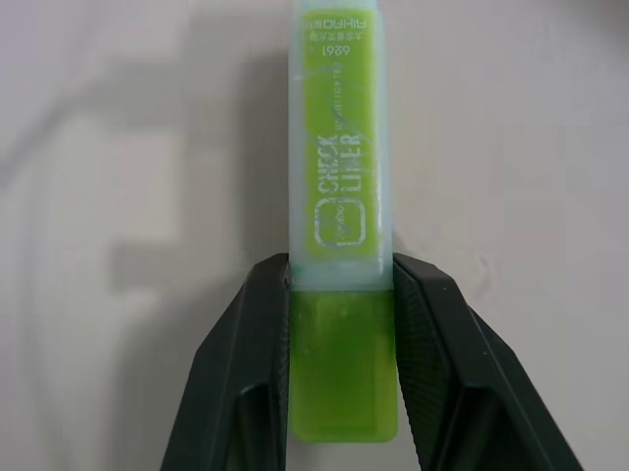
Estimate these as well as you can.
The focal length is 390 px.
The estimated depth of the light-green highlighter at x=341, y=227 from the camera is 8.9 cm.
Relative to the camera, the surface at x=324, y=451 sits at a depth of 9.1 cm.
From the surface at x=185, y=120 to the light-green highlighter at x=341, y=227 it is 6.4 cm.
The Euclidean distance from the surface at x=417, y=261 to the surface at x=502, y=367 measures 3.3 cm.
Subtracting the depth of the surface at x=417, y=261 from that of the surface at x=185, y=120 gives 2.6 cm.
By my estimate, the surface at x=189, y=246 is 11.1 cm from the camera.
With the surface at x=502, y=367 set to zero depth, the surface at x=243, y=143 sits at 4.6 cm.
Looking through the camera, the surface at x=188, y=282 is about 10.9 cm away.
